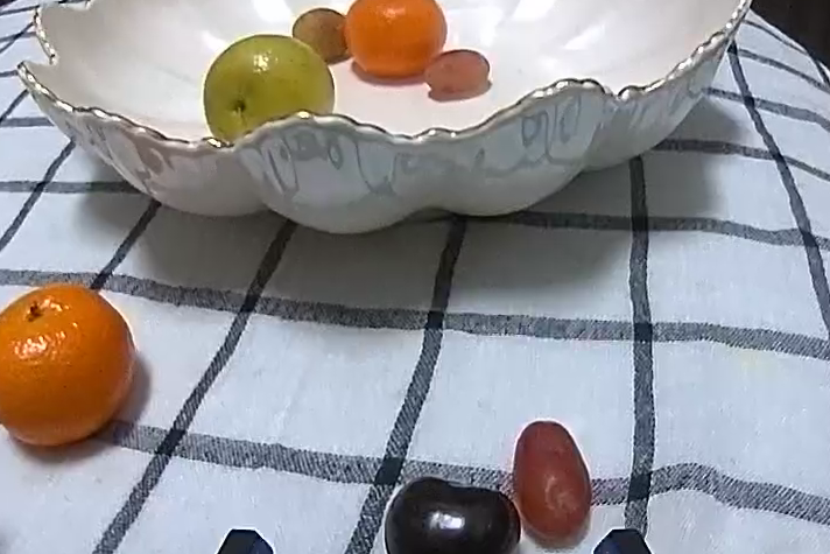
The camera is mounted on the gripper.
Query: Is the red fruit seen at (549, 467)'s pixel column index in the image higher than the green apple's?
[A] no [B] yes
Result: B
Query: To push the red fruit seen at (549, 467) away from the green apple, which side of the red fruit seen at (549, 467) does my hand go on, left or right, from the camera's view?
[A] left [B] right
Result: A
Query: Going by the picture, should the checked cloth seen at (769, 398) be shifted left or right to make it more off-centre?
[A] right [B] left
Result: A
